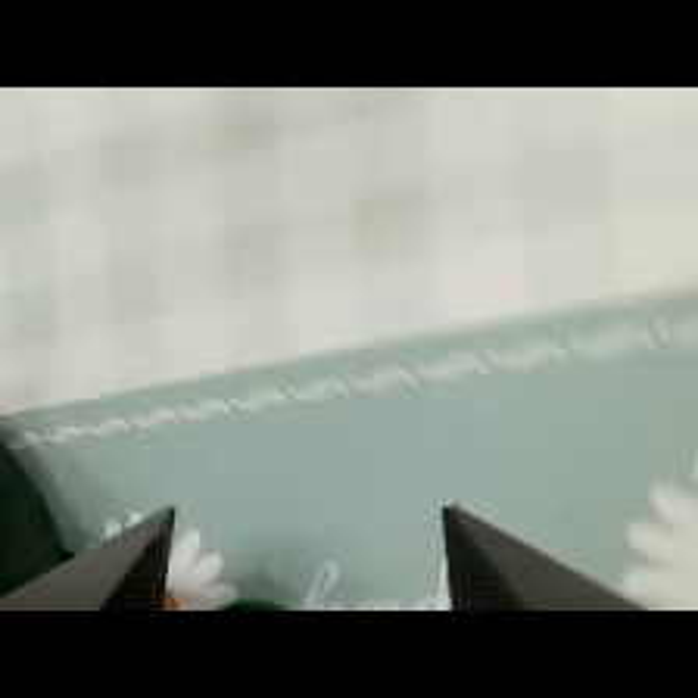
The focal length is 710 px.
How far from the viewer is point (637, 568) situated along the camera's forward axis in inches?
12.25

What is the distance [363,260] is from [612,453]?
15.0 cm

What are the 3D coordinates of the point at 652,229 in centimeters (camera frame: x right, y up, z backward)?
(15.1, 6.9, -30.9)

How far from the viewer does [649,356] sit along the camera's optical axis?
308 mm

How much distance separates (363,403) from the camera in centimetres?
36.4

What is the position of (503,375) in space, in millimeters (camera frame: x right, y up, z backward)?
(94, 6, -335)

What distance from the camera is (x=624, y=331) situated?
1.025 feet

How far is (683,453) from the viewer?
30.2cm

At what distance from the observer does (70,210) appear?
44.3 centimetres

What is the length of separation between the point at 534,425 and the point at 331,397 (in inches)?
3.99

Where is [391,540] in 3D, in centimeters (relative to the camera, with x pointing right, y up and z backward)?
(4.4, -7.7, -35.9)

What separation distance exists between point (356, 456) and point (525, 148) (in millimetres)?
168

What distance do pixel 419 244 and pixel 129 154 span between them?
0.188 metres

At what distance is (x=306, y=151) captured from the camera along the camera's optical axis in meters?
0.379

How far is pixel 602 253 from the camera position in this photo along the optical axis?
31.7cm

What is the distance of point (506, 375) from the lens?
33.4 centimetres

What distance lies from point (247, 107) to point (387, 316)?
0.466 ft

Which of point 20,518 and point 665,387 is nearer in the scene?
point 665,387

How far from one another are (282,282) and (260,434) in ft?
0.275
